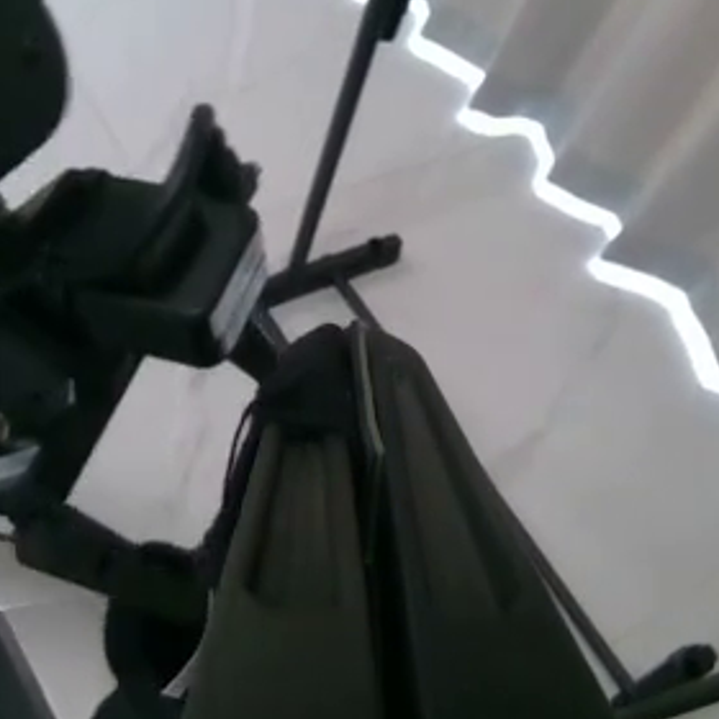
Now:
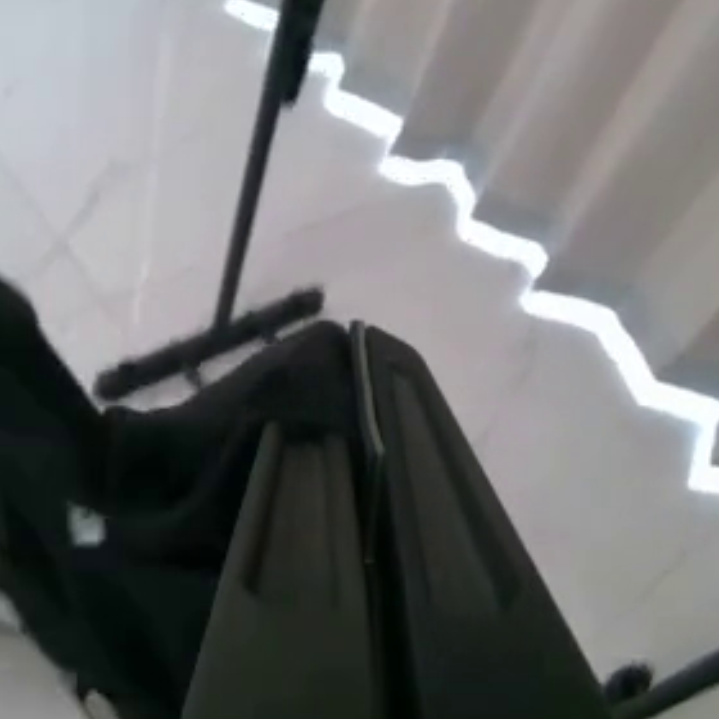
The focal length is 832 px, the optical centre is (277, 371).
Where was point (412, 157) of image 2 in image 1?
[489, 113]
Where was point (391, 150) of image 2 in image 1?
[471, 101]
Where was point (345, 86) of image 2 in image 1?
[427, 32]
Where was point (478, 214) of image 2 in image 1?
[554, 175]
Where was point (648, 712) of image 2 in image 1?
[716, 696]
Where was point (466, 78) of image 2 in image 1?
[565, 27]
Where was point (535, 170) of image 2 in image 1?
[631, 129]
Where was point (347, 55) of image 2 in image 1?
out of view
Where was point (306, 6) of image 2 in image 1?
out of view
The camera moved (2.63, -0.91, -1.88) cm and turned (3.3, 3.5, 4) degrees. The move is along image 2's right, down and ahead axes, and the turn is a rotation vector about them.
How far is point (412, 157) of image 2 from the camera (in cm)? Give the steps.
Same point in image 1: (489, 113)
Lens distortion: small
Corrected for the turn = (489, 113) rotated by (-3.3, -3.5, -4) degrees = (416, 156)
Disparity in x = 416 - 412 = 4 px, too small to triangulate
Estimated depth ≈ 161.6 cm
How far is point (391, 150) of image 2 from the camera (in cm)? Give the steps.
Same point in image 1: (471, 101)
Lens distortion: small
Corrected for the turn = (471, 101) rotated by (-3.3, -3.5, -4) degrees = (398, 145)
Disparity in x = 398 - 391 = 7 px, too small to triangulate
Estimated depth ≈ 162.0 cm
